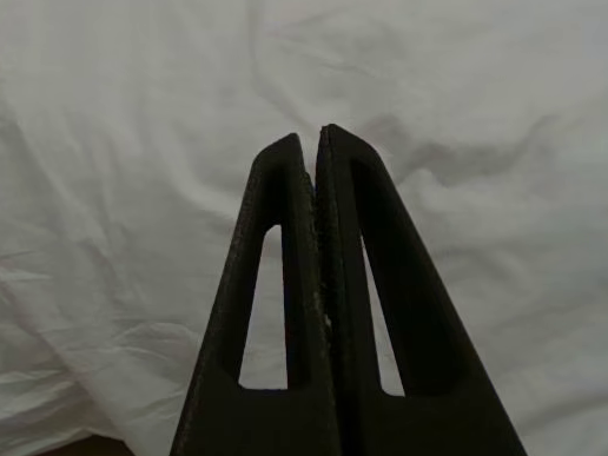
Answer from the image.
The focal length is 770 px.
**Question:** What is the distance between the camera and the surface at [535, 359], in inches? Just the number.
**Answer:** 19.9

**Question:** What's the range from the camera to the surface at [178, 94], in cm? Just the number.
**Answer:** 48.8

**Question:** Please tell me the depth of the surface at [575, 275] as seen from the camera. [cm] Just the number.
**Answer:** 48.2

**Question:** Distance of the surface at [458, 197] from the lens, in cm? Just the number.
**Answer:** 48.2

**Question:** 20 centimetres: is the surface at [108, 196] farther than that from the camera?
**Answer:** yes

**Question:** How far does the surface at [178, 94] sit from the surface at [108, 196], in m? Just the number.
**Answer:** 0.079

